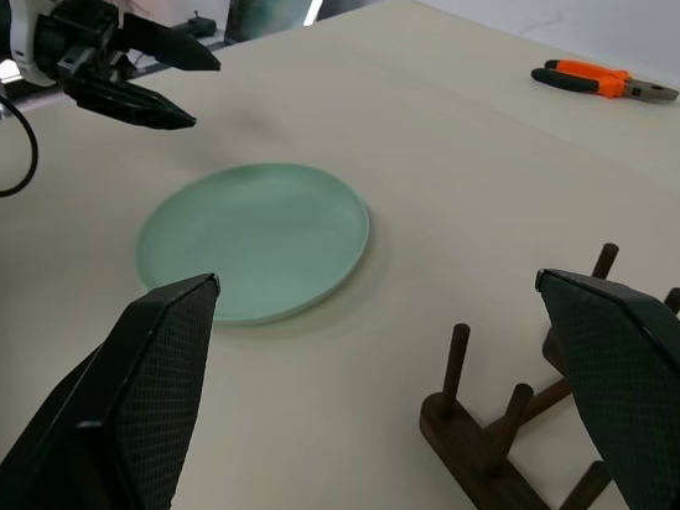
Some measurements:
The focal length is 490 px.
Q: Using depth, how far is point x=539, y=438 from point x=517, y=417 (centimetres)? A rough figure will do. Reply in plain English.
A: Straight-line distance, point x=539, y=438 to point x=517, y=417: 8 cm.
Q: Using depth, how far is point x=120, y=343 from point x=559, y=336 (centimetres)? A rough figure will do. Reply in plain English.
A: Straight-line distance, point x=120, y=343 to point x=559, y=336: 8 cm.
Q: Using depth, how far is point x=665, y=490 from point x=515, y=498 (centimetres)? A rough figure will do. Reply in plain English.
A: Straight-line distance, point x=665, y=490 to point x=515, y=498: 20 cm.
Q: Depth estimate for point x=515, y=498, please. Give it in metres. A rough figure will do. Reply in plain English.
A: The range from the camera to point x=515, y=498 is 0.24 m.
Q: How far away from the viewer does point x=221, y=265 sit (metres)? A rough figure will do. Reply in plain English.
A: Measured from the camera, point x=221, y=265 is 0.38 m away.
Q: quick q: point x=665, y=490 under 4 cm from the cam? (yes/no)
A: No.
